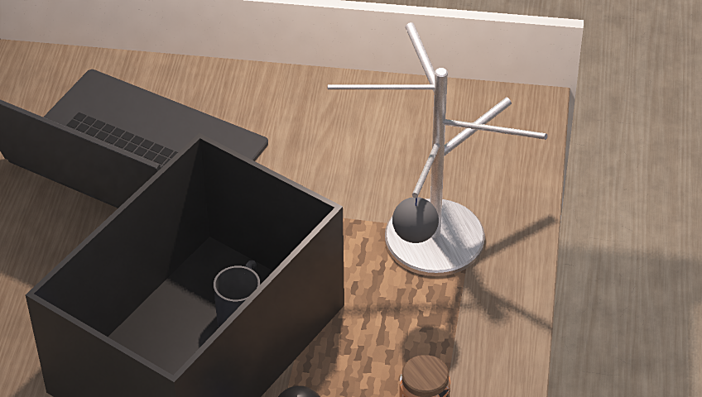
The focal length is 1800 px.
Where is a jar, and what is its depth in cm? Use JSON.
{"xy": [425, 378], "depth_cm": 248.9}
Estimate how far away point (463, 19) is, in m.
2.95
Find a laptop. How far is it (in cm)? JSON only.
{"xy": [116, 125], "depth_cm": 296.2}
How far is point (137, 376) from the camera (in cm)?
239.4
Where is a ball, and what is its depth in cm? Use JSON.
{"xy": [415, 220], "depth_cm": 254.8}
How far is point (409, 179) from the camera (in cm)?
289.1
